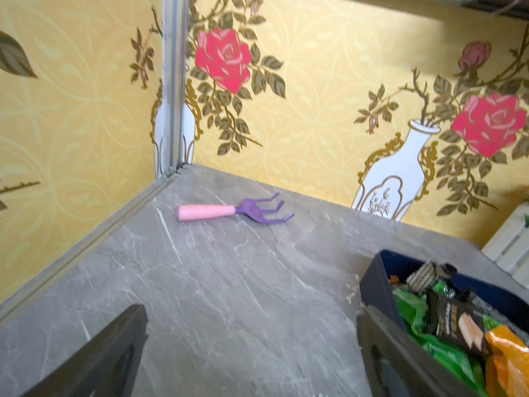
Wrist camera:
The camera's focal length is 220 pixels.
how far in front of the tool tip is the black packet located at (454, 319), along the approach 8.8 centimetres forward.
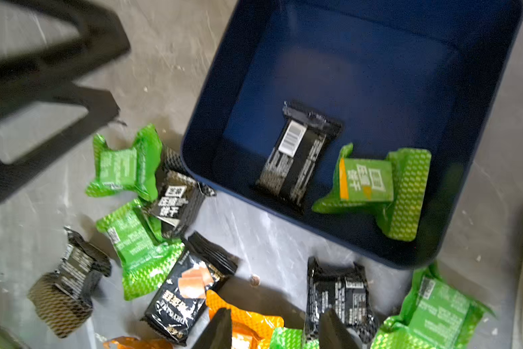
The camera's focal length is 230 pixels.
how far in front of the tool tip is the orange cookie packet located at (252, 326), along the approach 5.5 centimetres forward.
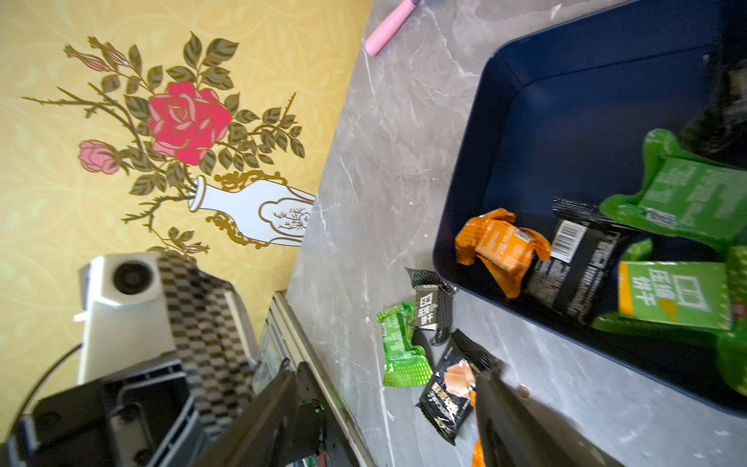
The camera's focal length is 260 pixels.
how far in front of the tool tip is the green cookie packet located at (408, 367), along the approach 13.4 centimetres forward.
